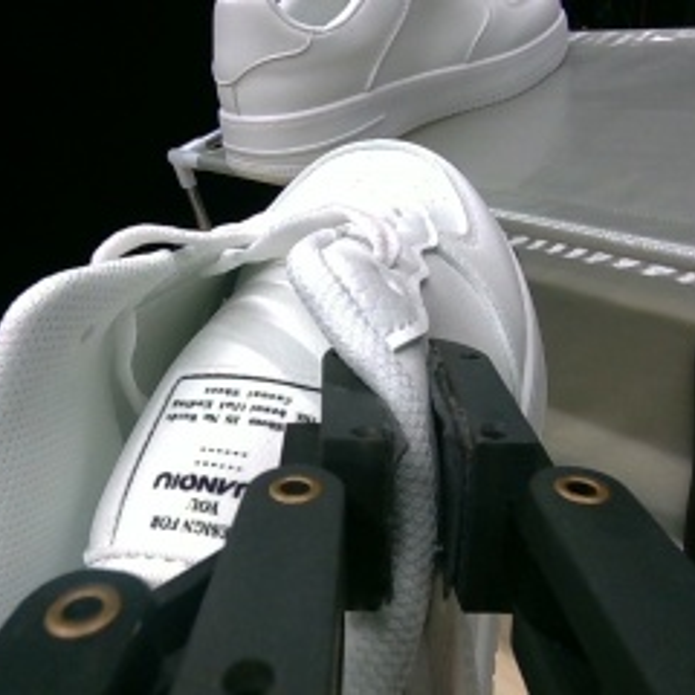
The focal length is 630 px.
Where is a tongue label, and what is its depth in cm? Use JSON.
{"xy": [227, 412], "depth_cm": 10.0}
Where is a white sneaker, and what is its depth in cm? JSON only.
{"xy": [337, 70], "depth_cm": 33.4}
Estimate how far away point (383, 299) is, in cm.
10.1
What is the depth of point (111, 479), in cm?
9.9
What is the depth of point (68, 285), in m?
0.096
